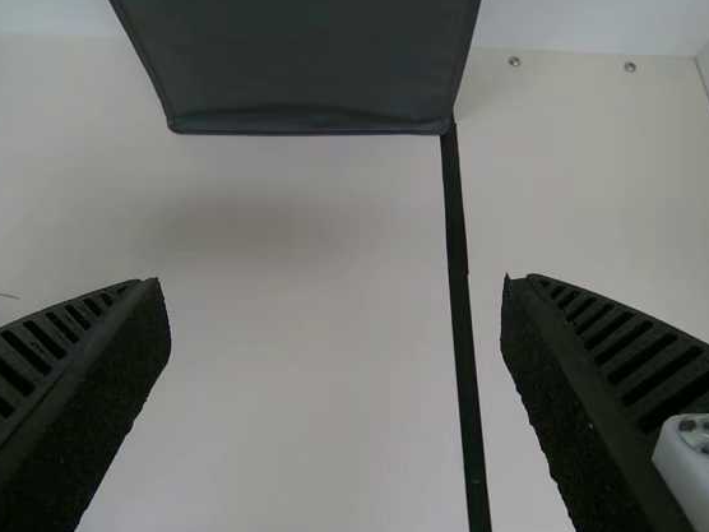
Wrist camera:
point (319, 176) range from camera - 0.509 meters
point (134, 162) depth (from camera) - 0.512 meters
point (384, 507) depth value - 0.387 meters
